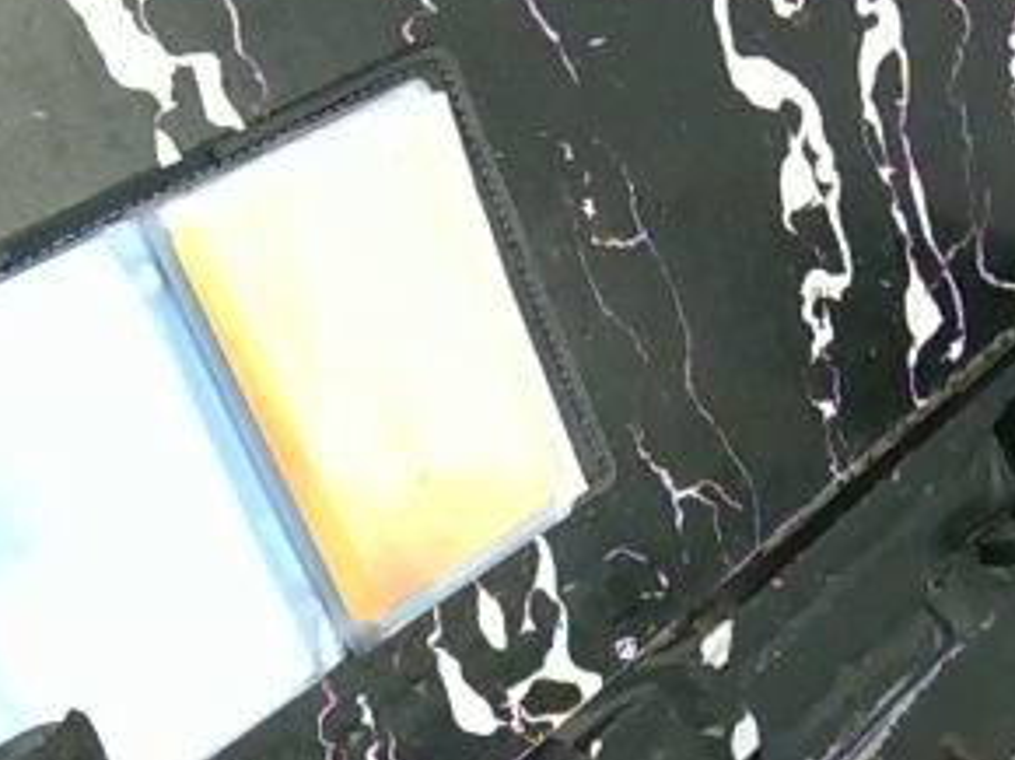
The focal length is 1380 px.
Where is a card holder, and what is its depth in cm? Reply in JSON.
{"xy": [302, 309], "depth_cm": 26.3}
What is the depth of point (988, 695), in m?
0.437
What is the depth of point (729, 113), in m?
0.334
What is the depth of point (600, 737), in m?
0.345
